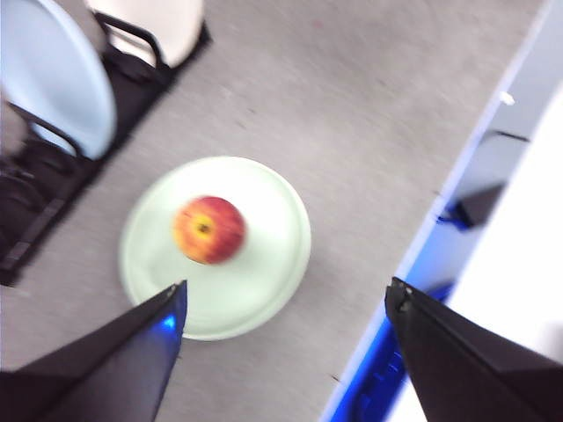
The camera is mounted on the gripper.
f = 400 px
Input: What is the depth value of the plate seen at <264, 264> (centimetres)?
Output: 43.0 centimetres
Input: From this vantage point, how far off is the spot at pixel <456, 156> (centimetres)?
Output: 44.9 centimetres
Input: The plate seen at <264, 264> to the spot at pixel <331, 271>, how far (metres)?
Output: 0.072 metres
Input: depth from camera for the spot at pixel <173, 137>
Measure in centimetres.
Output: 51.1 centimetres
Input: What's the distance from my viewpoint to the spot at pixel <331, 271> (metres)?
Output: 0.421 metres
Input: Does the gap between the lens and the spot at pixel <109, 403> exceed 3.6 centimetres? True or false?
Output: true
